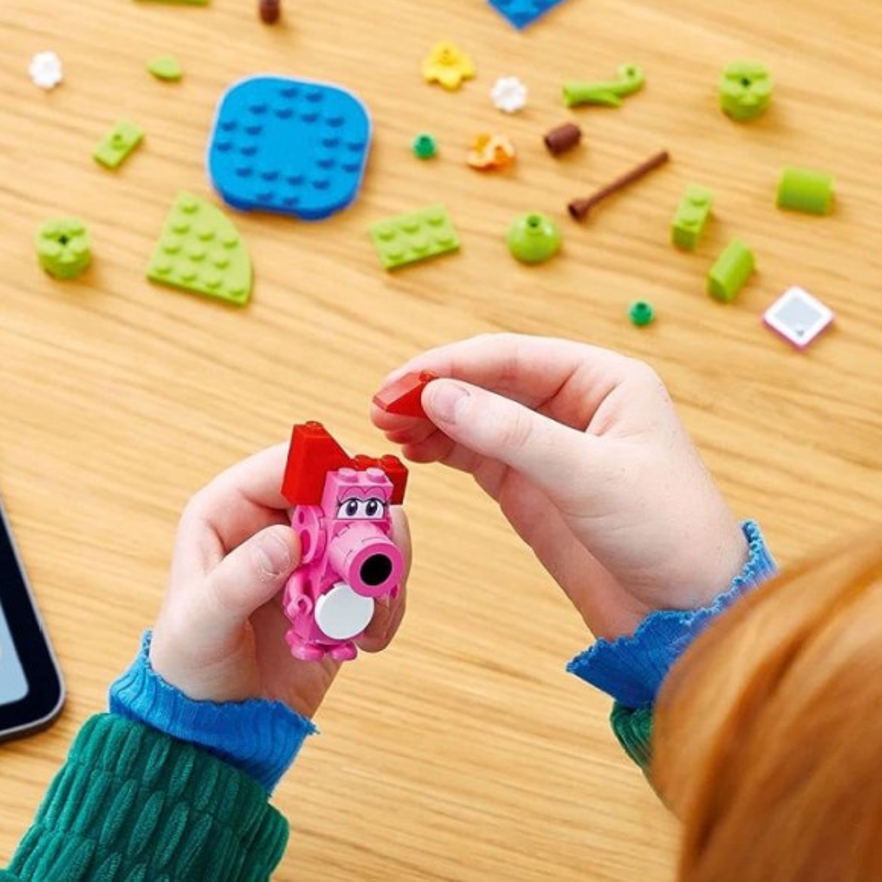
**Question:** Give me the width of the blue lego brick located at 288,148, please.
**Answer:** 2 in

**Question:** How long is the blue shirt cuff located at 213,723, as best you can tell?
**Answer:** 2 in

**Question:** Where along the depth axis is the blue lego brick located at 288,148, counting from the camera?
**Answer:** 29 in

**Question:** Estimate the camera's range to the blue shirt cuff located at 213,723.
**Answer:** 25 in

